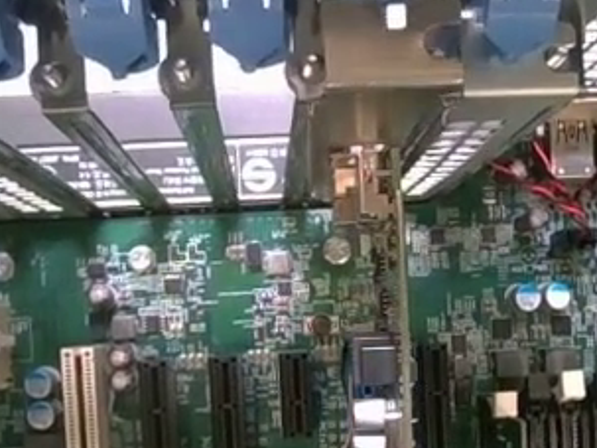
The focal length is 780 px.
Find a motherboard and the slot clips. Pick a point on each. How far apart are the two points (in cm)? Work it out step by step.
Motherboard: at (574, 372), depth ≈ 22.0 cm
Slot clips: at (111, 6), depth ≈ 10.8 cm
Offset across the image ≈ 11.5 cm
Depth offset = 22.0 - 10.8 = 11.2 cm
Total distance = sqrt(offset across the image^2 + depth offset^2) = sqrt(11.5^2 + 11.2^2) = 16.1 cm
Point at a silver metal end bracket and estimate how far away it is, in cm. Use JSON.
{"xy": [367, 66], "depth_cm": 12.4}
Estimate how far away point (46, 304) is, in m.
0.226
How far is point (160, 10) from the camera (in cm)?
11.9
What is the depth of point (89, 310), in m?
0.227
